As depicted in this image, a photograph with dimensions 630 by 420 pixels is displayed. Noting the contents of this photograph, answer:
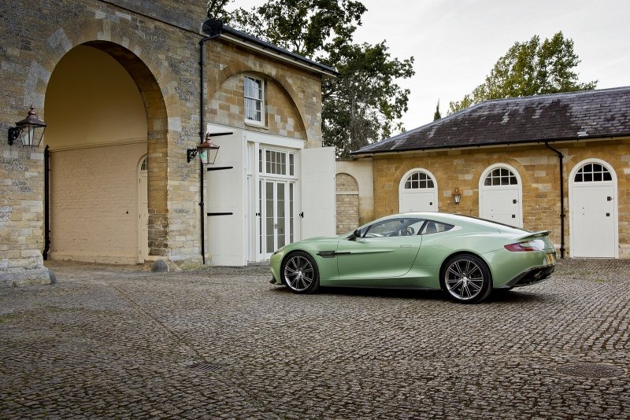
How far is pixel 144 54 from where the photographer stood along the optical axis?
14.2 metres

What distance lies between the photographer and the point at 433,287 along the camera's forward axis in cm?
913

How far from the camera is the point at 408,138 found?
2252cm

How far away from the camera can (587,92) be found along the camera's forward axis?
841 inches

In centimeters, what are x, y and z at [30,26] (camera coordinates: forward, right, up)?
(1167, -519, 335)

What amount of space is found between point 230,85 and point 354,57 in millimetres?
17604

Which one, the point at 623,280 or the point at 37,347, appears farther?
the point at 623,280

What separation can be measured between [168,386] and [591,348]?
380 cm

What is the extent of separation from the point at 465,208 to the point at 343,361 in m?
16.3

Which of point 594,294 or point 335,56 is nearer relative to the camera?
point 594,294

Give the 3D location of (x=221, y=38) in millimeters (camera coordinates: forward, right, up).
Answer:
(16156, -2353, 4319)

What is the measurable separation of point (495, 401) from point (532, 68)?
36158 millimetres

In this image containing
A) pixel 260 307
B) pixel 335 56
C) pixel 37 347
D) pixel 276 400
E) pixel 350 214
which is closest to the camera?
pixel 276 400

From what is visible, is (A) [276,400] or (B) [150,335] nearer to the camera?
(A) [276,400]

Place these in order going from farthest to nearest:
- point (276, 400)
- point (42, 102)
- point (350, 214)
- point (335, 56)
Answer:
point (335, 56), point (350, 214), point (42, 102), point (276, 400)

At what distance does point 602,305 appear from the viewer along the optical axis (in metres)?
8.62

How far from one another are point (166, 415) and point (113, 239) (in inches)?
541

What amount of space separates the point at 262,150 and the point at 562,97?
35.8ft

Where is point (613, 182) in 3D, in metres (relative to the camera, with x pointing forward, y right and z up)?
(18.84, 8.79, 0.80)

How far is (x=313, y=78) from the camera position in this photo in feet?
66.3

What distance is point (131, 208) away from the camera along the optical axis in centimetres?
1670

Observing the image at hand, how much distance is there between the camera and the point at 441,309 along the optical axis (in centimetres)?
838

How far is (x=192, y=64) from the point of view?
50.6ft
